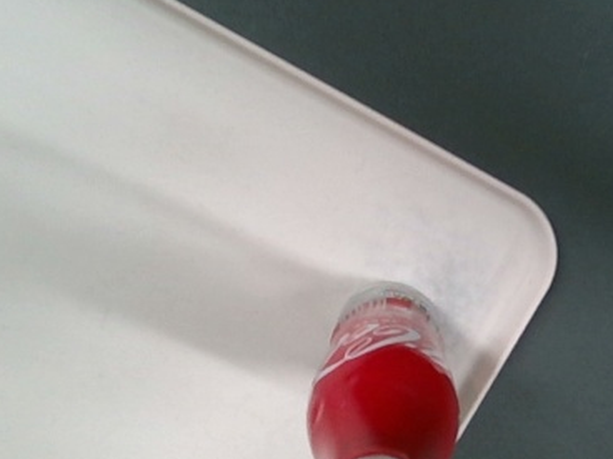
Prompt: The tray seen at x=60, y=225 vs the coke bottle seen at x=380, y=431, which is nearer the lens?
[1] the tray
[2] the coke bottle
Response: [2]

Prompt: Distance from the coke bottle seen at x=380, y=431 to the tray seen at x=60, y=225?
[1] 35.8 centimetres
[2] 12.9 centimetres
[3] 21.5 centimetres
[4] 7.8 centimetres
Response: [3]

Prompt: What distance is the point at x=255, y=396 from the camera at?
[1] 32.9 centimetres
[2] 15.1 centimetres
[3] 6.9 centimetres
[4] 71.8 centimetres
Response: [1]

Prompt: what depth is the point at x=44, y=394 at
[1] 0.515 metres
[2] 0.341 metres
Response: [2]

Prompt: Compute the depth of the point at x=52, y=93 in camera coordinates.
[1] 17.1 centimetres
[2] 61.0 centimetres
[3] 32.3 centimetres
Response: [3]

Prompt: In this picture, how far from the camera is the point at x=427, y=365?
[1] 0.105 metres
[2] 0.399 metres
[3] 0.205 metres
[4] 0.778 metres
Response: [3]

